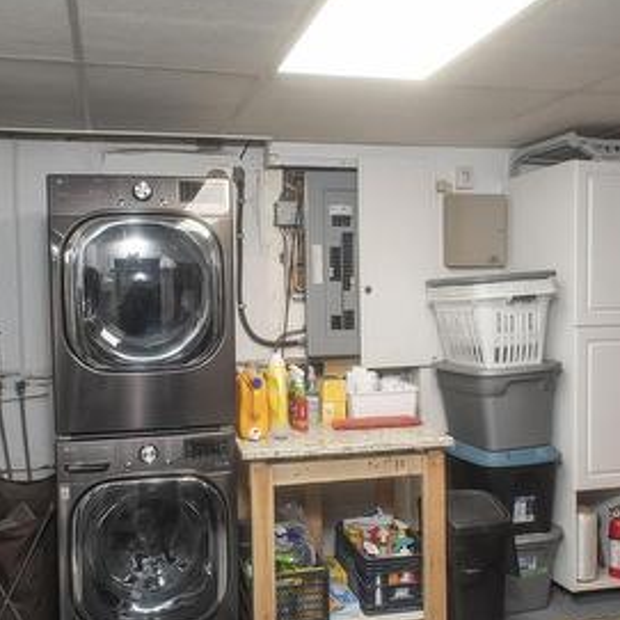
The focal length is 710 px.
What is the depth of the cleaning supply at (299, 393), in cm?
316.3
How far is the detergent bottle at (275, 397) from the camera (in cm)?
306.7
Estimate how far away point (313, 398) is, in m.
3.254
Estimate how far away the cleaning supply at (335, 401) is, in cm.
322.3
